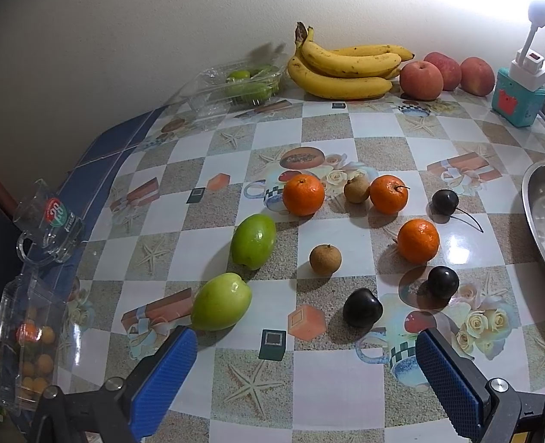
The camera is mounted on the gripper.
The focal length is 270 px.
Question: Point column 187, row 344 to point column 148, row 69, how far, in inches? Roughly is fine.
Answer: 25

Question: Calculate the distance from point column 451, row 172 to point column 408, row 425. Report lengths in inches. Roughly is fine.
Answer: 10

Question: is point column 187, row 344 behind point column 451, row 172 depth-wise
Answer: no

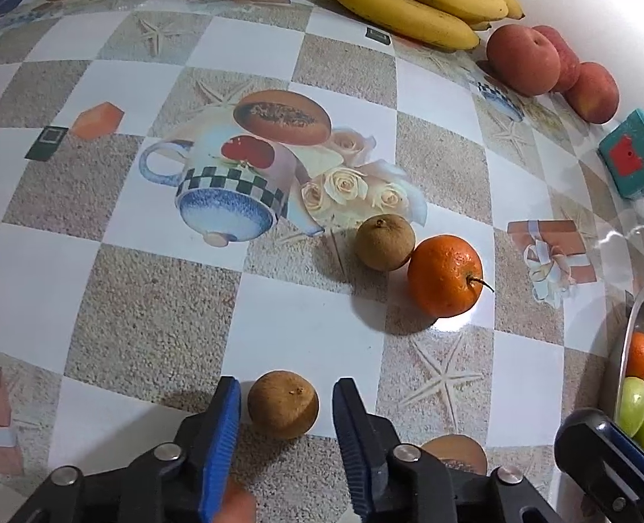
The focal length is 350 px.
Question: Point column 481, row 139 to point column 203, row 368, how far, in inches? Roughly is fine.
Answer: 9

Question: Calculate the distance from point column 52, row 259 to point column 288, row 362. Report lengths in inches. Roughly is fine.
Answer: 5

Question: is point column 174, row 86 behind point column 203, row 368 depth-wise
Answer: yes

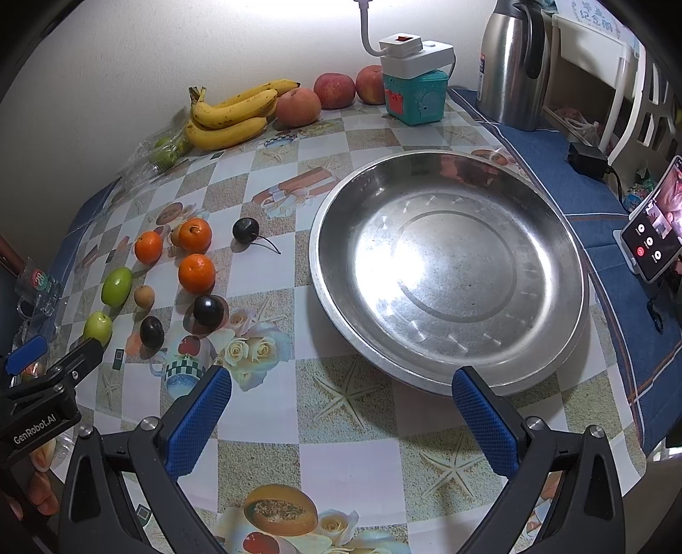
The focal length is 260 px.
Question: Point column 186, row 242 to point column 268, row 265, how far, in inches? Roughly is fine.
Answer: 4

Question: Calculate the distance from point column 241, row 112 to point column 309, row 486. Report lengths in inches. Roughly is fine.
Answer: 19

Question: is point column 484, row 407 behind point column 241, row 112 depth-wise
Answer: no

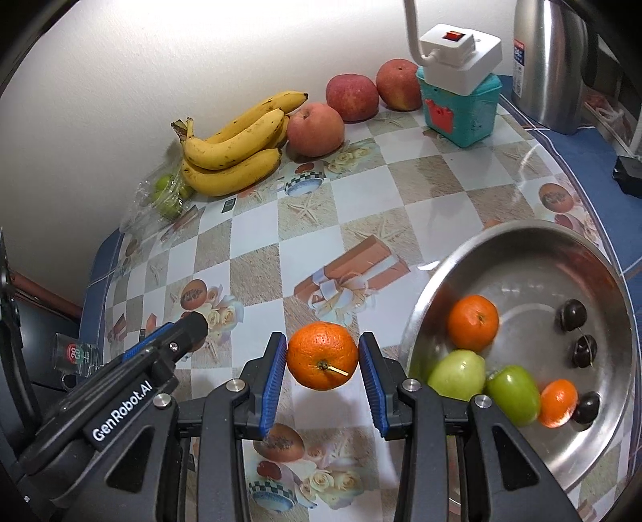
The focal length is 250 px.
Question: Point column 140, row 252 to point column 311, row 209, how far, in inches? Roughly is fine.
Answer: 15

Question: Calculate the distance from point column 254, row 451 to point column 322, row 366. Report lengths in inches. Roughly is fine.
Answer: 6

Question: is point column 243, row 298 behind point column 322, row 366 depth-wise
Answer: yes

